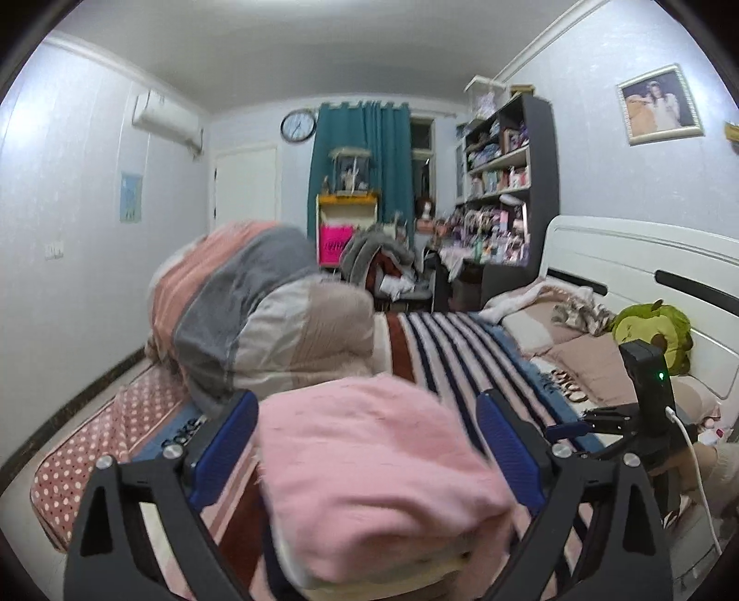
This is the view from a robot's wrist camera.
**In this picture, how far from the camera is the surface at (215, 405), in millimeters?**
592

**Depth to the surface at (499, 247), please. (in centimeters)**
164.5

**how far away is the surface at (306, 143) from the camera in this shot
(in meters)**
2.694

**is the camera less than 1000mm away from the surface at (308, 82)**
no

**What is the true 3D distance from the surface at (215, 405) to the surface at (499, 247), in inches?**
68.0

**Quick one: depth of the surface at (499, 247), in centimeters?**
163.9

